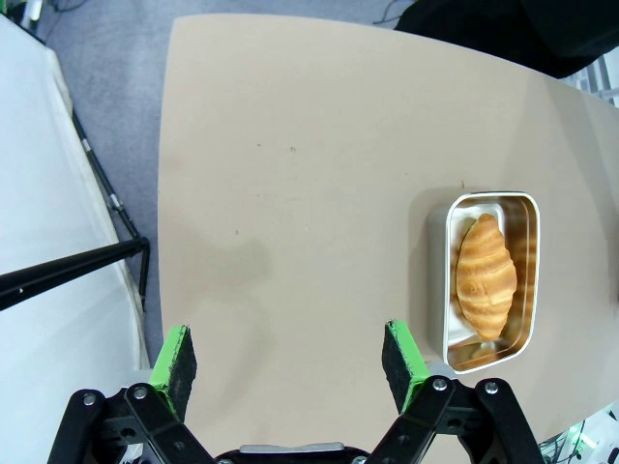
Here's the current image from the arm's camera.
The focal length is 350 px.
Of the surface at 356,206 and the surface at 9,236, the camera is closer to the surface at 356,206.
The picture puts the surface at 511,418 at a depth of 79 millimeters.
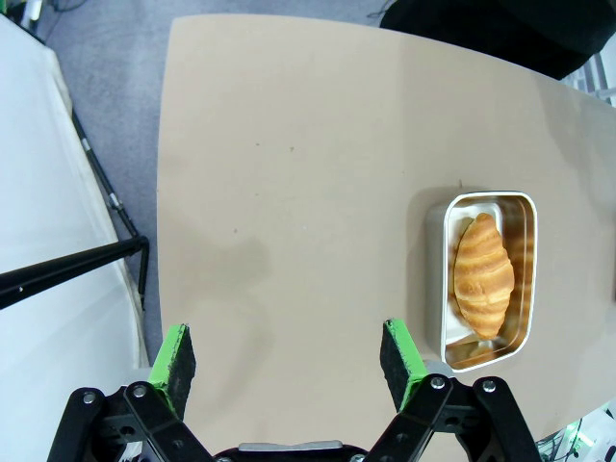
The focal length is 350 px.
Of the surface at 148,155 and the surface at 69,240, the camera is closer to the surface at 69,240.
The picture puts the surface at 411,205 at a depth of 353 millimeters.
